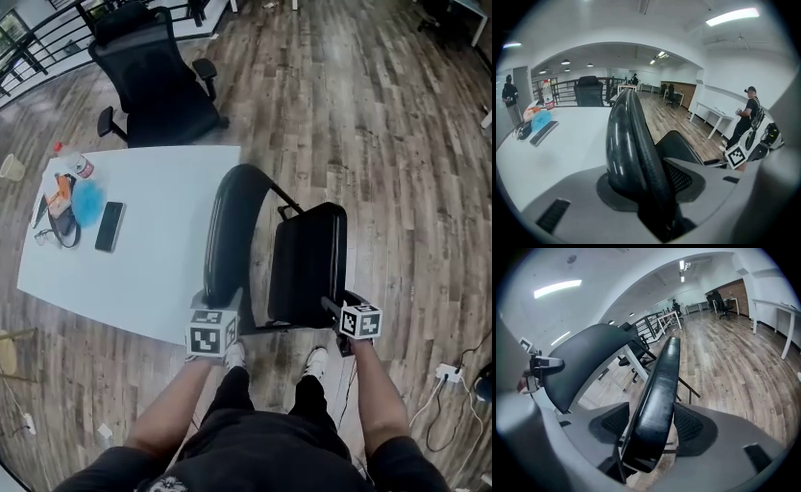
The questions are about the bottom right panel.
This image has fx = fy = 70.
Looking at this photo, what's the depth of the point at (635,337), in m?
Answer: ~1.49 m.
